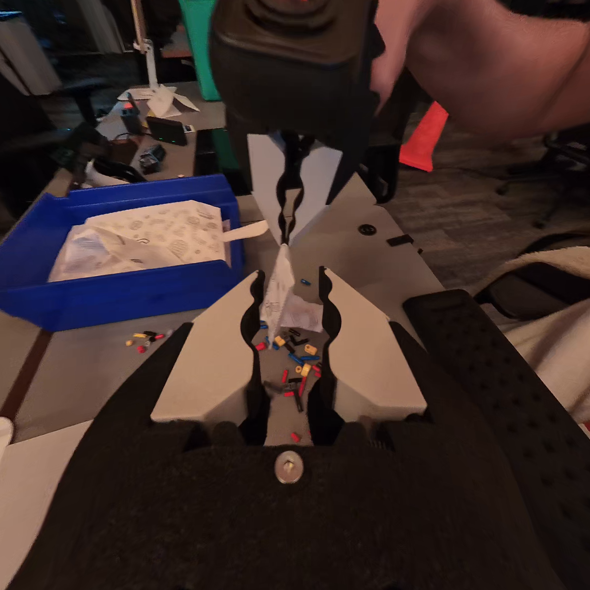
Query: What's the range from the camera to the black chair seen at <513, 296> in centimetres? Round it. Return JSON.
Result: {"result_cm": 40}
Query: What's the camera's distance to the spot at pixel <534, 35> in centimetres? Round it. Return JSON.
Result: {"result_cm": 20}
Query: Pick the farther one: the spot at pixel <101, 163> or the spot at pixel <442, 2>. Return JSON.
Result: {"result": "spot at pixel <101, 163>"}
